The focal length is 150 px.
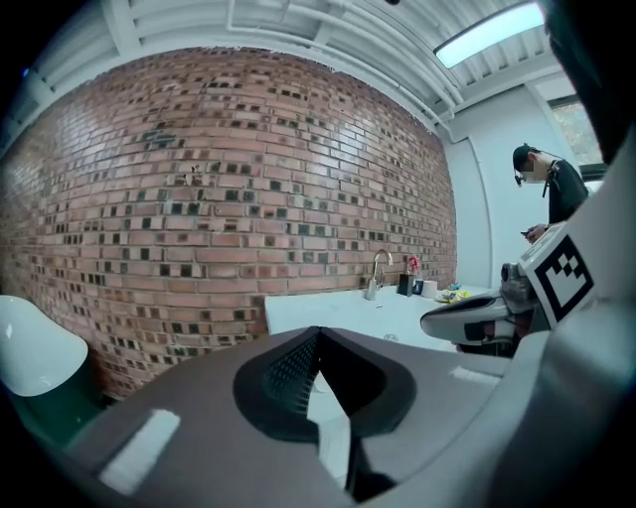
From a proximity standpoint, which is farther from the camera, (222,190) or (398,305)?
(398,305)

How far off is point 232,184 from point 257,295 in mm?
468

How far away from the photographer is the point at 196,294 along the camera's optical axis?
0.485 meters

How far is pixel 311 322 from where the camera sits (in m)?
0.486

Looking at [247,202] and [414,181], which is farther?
[414,181]

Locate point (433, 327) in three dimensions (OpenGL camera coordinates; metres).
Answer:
(0.133, -0.085, -0.136)

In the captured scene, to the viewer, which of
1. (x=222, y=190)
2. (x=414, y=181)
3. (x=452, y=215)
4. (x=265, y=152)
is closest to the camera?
(x=222, y=190)

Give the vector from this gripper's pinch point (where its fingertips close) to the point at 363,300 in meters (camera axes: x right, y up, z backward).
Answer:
(0.219, -0.179, -0.601)

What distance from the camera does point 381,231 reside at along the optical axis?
2.682ft

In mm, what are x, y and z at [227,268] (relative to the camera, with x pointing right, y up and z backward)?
(-353, -58, -532)

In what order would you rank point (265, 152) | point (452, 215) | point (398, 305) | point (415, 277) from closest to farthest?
point (265, 152)
point (398, 305)
point (415, 277)
point (452, 215)

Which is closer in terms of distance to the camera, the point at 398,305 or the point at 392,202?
the point at 398,305

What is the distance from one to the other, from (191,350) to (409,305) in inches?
41.05

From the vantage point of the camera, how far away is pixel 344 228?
72.4 cm

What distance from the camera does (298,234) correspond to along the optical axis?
63.8 cm

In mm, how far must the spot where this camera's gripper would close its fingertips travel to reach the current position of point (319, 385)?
201

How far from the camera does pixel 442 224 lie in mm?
1134

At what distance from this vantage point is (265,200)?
1.910ft

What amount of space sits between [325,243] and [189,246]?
1.874 ft

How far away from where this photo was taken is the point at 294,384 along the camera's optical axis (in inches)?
2.75

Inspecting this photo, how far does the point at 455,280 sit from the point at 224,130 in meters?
2.262

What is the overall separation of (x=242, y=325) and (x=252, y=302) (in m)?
0.115

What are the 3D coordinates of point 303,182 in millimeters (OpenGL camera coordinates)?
(-64, 326, -641)

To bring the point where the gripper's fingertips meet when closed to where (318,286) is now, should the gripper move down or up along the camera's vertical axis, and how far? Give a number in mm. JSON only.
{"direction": "down", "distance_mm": 98}

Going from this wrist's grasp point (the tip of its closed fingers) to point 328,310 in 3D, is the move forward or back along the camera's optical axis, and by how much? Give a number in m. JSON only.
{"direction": "forward", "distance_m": 0.479}

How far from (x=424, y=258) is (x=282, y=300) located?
3.471 ft

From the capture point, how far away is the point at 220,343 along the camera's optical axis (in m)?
0.514
